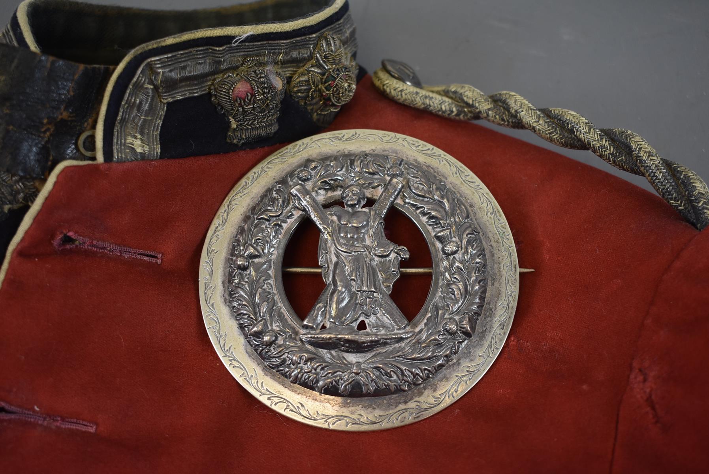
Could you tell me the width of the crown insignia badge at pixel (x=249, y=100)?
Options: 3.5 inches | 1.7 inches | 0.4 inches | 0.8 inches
0.8 inches
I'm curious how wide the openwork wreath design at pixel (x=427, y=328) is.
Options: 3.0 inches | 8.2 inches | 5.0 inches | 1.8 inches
3.0 inches
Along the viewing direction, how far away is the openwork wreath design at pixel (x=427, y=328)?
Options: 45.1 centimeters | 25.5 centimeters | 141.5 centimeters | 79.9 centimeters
25.5 centimeters
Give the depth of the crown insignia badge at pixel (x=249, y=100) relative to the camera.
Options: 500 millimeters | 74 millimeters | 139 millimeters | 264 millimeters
264 millimeters
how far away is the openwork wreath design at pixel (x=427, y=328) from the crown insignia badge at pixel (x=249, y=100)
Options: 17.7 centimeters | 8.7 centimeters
8.7 centimeters
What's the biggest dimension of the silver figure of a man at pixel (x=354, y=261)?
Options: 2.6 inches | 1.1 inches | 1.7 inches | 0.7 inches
1.7 inches
